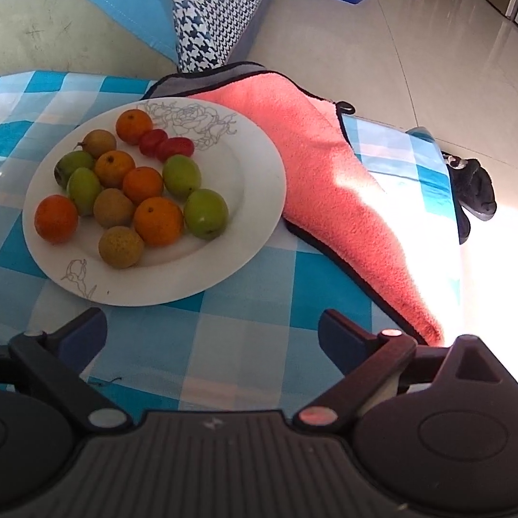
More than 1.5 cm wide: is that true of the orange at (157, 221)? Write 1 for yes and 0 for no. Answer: 1
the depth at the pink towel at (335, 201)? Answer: 23 cm
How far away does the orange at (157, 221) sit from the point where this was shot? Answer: 22 cm
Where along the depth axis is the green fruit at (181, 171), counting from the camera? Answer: 25 cm
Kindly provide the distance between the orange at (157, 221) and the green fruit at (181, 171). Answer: 5 cm
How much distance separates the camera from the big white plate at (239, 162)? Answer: 28 cm
